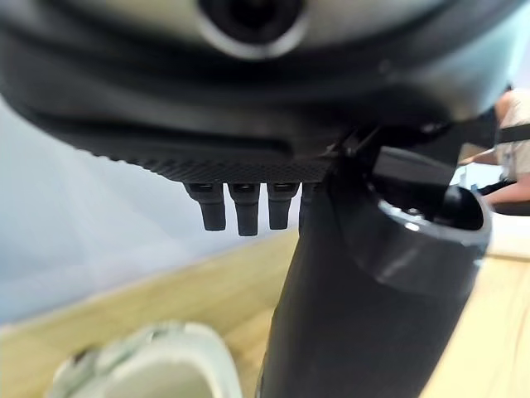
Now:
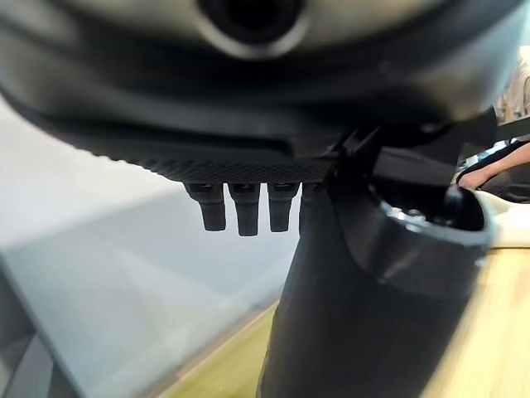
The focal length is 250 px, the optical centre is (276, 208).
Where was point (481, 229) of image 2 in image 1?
on the gripper
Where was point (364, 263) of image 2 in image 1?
on the gripper
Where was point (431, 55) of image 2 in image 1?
on the gripper
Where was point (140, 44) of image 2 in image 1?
on the gripper
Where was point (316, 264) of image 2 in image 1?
on the gripper
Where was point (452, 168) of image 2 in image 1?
on the gripper
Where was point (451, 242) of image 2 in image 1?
on the gripper
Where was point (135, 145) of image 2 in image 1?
on the gripper
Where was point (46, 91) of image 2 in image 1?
on the gripper
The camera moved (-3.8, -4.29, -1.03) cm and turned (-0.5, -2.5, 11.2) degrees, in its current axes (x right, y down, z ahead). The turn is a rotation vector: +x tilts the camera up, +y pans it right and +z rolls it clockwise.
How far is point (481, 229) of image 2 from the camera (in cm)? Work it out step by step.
In image 1: it moves with the camera, so can't triangulate
Depth by eye ≈ 5.6 cm
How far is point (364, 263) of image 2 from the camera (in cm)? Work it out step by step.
In image 1: it moves with the camera, so can't triangulate
Depth by eye ≈ 5.6 cm
